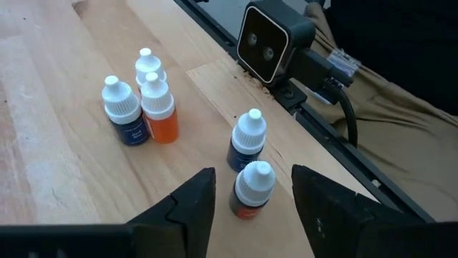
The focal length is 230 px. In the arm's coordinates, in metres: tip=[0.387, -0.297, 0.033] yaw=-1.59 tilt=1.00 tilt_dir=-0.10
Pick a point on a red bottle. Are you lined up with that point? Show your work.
Red bottle: pixel (250, 195)
Where the gripper would land if lowered vertically: (252, 172)
Offset right in the image ≈ -0.003 m
Offset up in the image ≈ -0.012 m
Image right, in the arm's axes = (cos(yaw), sin(yaw)) = (cos(-1.59), sin(-1.59)) = (-0.019, -1.000)
Image up, in the arm's axes = (-sin(yaw), cos(yaw)) = (1.000, -0.019)
Move = offset right · image right + offset up · image up = -0.003 · (-0.019, -1.000) + (-0.012) · (1.000, -0.019) = (-0.012, 0.003) m
New position = tip + move = (0.387, -0.297) + (-0.012, 0.003) = (0.375, -0.294) m
Distance to move = √((-0.012)² + 0.003²) = 0.012 m
Lined up (within 0.02 m)? 0.012 < 0.02, so yes
